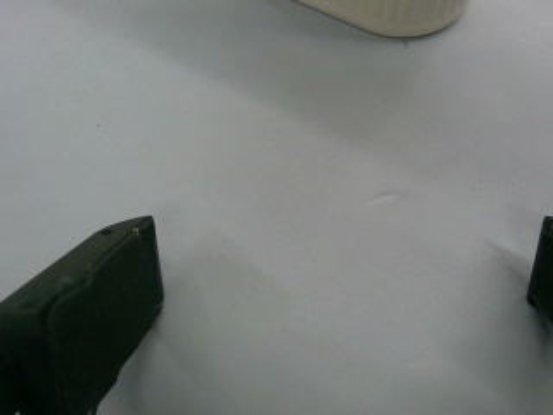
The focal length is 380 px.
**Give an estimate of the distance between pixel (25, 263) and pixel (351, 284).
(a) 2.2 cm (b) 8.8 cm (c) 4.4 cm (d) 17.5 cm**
b

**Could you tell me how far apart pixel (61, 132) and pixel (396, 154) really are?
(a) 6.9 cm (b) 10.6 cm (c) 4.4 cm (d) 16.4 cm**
b

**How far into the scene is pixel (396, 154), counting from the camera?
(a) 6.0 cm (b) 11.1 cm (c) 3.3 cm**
b

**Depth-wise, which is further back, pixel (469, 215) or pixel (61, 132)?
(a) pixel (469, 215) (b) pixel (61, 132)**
b

